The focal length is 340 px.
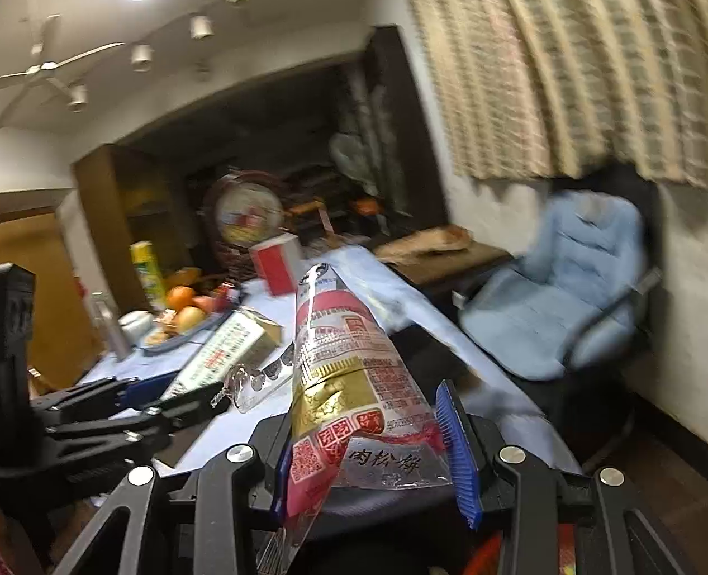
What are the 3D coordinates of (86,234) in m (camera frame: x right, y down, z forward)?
(-2.252, -0.469, 2.212)

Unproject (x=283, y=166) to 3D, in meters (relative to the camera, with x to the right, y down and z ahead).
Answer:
(-1.091, -1.852, 4.964)

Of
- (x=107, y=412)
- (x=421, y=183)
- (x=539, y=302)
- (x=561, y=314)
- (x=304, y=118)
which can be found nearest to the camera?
(x=107, y=412)

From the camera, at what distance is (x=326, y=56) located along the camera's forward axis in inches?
88.77

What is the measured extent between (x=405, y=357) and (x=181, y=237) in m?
3.823

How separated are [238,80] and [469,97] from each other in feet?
6.225

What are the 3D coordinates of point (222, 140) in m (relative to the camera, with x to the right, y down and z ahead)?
(-1.871, -2.064, 4.273)

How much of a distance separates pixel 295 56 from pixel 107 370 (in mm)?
2515

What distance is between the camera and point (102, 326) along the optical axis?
0.793 meters

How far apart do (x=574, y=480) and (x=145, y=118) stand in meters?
3.105

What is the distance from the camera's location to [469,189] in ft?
5.646

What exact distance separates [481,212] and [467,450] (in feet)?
5.758

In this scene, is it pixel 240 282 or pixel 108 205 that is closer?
pixel 240 282

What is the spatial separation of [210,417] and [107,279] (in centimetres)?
296.7

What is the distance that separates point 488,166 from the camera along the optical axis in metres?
1.313

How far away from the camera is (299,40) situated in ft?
7.147

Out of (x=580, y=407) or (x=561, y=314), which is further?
(x=580, y=407)

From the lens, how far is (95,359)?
2.171m

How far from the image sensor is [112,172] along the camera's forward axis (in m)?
2.163

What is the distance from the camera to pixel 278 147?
482.0 cm

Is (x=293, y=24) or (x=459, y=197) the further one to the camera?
(x=293, y=24)

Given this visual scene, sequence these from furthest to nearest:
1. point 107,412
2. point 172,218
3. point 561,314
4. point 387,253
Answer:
point 172,218, point 387,253, point 561,314, point 107,412

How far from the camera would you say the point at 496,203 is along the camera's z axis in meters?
1.489
